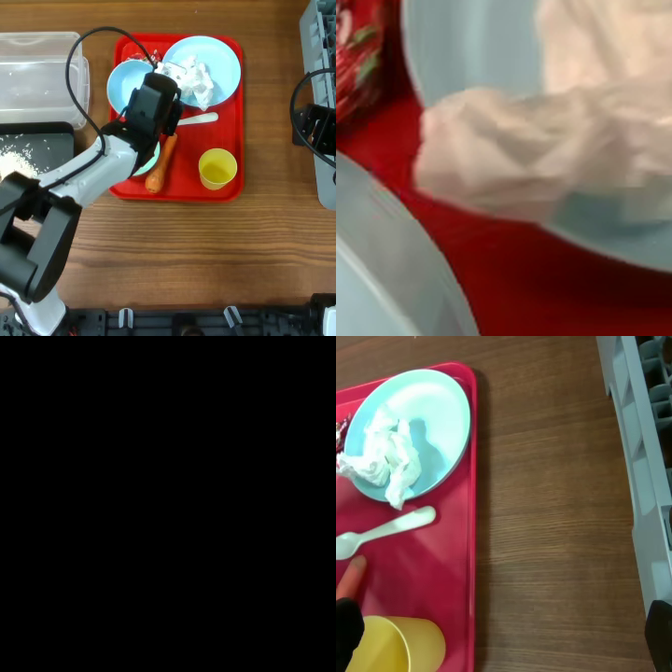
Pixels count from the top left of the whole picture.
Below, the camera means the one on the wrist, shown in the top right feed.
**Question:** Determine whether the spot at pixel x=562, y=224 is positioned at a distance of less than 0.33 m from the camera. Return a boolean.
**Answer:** true

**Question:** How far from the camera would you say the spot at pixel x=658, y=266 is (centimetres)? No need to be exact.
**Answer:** 17 cm

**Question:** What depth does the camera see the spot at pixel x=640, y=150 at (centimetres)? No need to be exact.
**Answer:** 16 cm

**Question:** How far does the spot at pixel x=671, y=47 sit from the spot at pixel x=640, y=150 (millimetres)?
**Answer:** 33 mm

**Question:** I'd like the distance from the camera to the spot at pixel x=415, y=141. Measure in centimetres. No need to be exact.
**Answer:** 21 cm

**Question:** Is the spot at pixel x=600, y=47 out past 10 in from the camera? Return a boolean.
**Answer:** false

